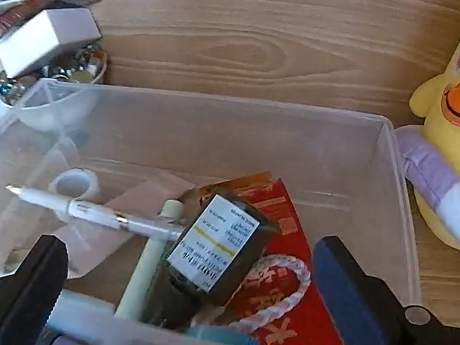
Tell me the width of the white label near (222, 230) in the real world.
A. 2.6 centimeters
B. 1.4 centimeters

A.

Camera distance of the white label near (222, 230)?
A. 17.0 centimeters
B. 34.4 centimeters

A.

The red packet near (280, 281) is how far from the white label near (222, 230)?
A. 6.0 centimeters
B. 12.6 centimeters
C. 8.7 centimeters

A.

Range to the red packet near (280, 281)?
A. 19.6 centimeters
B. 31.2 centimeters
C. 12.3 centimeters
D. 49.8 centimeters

A.

